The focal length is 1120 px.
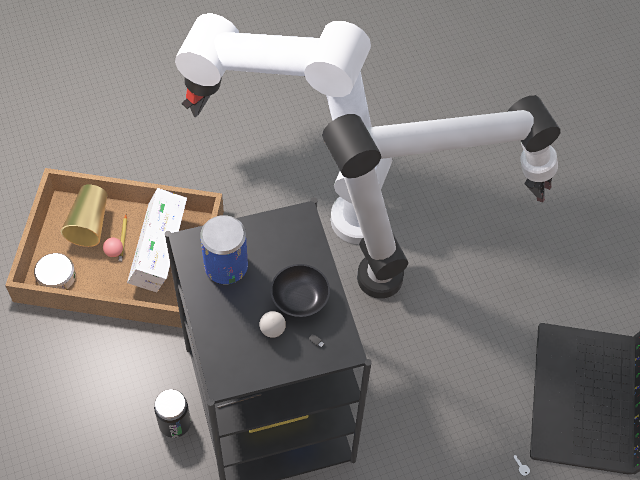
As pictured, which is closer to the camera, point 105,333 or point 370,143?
point 370,143

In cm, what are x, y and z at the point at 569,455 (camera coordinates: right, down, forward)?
(50.0, 43.2, 224.3)

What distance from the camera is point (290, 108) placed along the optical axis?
2677 millimetres

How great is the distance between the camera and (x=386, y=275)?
2346 millimetres

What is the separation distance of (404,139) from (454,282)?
0.565 m

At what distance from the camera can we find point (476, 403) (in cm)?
230.8

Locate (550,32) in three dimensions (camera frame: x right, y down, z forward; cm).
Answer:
(58.0, -52.2, 281.7)

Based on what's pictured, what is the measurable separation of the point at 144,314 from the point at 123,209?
0.956ft

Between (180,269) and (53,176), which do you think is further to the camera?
(53,176)

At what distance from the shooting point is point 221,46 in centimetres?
212.6

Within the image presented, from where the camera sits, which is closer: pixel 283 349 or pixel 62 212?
pixel 283 349

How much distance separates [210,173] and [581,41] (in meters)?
0.997

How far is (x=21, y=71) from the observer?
2.713 meters

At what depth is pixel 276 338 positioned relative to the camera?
6.048 ft

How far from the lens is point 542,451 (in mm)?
2246

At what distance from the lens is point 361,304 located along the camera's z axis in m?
2.417

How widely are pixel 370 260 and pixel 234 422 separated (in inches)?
21.44
